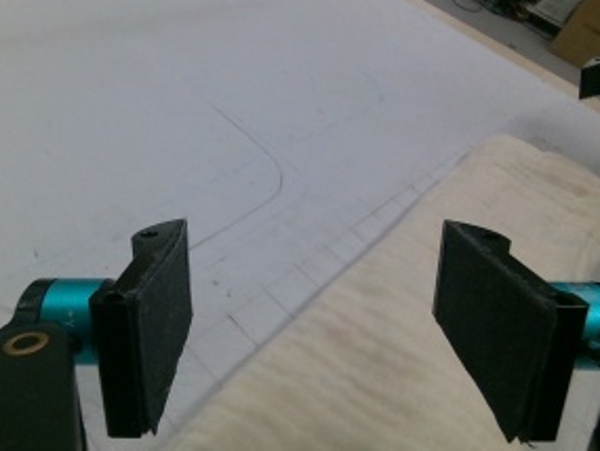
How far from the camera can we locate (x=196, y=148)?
22.5 centimetres

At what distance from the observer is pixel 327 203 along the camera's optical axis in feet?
0.744

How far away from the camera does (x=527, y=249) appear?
0.229m

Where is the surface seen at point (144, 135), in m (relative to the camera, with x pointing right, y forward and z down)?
(-0.076, 0.220, -0.044)

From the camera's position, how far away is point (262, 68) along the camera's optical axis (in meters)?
0.301

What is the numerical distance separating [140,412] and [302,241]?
13.9 centimetres

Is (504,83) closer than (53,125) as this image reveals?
No

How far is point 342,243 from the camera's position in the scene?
21.1 centimetres

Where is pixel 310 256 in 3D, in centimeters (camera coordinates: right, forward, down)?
(0.4, 20.0, 1.3)

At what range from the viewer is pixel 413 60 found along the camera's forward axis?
1.264 ft

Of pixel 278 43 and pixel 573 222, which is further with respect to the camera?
pixel 278 43

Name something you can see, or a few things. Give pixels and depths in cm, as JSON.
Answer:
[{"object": "cloth", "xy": [350, 390], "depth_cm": 16.1}]

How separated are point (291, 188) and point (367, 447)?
0.399 ft

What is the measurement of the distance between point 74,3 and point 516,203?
29.5cm

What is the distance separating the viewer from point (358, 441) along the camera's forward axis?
150 mm

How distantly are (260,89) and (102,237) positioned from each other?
5.86 inches

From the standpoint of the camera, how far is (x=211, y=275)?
0.177 meters

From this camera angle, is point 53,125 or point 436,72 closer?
point 53,125
